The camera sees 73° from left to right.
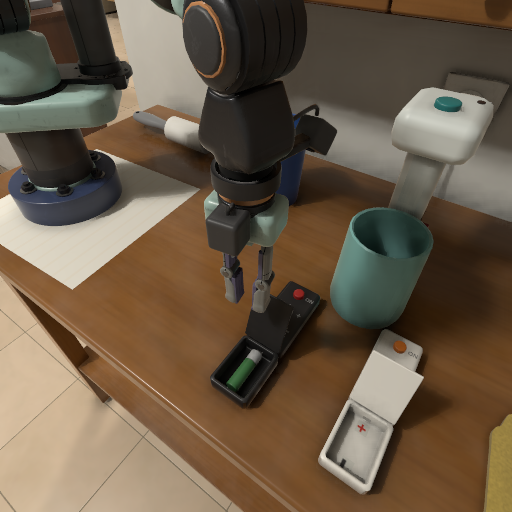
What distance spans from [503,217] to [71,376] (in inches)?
52.69

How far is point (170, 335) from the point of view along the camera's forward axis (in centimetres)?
41.9

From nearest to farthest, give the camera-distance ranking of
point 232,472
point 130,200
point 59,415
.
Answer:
point 130,200 → point 232,472 → point 59,415

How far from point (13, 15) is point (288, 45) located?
43.9 centimetres

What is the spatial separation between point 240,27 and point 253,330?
30.2cm

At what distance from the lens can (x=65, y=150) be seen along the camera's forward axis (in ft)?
1.71

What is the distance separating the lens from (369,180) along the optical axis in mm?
661

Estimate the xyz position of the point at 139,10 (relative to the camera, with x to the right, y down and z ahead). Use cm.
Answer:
(-27.2, -57.3, 80.3)

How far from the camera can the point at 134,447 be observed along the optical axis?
3.464 ft

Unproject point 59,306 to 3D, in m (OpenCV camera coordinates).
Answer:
(-0.256, 0.066, 0.448)

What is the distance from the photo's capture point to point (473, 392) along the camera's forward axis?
0.37 m

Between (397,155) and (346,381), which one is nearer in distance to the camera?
(346,381)

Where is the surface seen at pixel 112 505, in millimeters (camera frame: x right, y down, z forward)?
(-397, 691, 953)

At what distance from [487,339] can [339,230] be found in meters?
0.25

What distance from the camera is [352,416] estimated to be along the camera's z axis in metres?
0.35

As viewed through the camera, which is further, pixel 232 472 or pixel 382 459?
pixel 232 472

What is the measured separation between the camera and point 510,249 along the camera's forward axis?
53.0cm

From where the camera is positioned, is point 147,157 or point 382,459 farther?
point 147,157

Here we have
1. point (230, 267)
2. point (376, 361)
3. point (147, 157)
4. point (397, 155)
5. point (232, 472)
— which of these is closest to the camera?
point (230, 267)

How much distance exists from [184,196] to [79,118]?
20.3cm

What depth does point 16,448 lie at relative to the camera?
1051 mm

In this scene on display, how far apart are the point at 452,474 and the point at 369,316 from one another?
16.5 cm

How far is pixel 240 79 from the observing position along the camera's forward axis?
0.523ft
